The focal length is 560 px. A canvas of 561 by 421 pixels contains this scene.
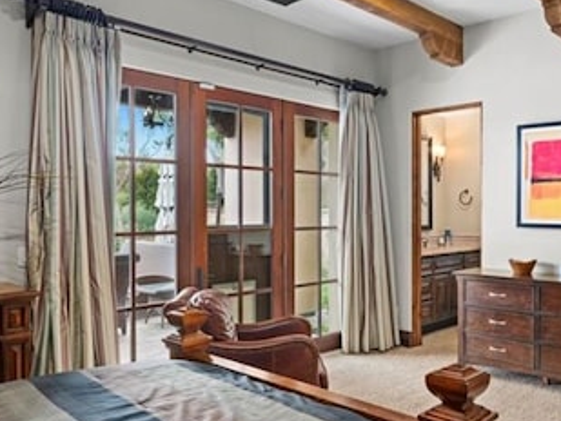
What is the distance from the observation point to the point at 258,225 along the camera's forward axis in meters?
4.68

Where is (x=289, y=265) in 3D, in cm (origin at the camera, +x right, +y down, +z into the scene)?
(10, 48, 486)

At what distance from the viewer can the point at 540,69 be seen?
431cm

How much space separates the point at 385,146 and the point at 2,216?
135 inches

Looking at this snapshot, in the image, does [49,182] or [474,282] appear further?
[474,282]

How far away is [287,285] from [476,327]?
5.32 ft

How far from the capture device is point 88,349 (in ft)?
10.9

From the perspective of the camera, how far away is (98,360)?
11.1ft

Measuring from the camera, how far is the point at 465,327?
4.31 meters

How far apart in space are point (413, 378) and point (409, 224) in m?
1.60

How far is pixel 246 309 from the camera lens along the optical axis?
15.0ft

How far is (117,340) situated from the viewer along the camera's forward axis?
3.50 m

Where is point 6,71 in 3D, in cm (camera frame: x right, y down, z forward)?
(-148, -76, 329)

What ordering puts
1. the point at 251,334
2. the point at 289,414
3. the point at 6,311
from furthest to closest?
1. the point at 251,334
2. the point at 6,311
3. the point at 289,414

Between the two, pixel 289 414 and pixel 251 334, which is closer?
pixel 289 414

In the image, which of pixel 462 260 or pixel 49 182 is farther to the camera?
pixel 462 260

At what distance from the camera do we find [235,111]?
4.49 m

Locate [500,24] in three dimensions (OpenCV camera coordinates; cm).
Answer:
(187, -157, 457)

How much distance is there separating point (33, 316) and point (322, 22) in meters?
3.20

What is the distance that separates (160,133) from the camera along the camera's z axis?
4019mm

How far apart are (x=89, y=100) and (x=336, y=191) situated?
2499mm

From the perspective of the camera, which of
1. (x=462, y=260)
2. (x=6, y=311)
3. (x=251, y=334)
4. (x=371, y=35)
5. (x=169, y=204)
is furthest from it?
(x=462, y=260)

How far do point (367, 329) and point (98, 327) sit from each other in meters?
2.56
